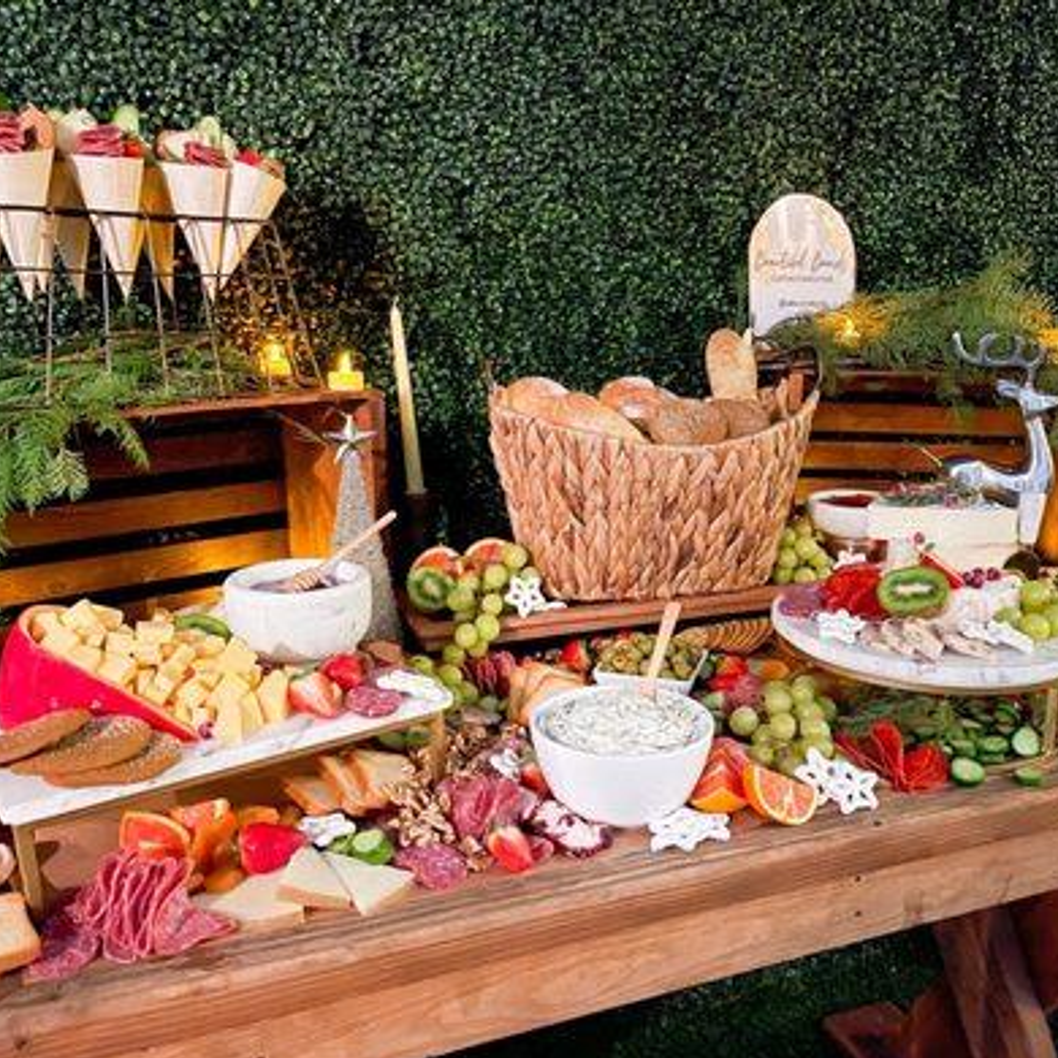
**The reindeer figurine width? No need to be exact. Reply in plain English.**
About 11 cm, judging by the image.

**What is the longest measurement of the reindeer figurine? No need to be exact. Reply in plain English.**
close to 22 cm

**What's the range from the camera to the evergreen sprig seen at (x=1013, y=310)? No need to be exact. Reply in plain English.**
Looks like 163 cm.

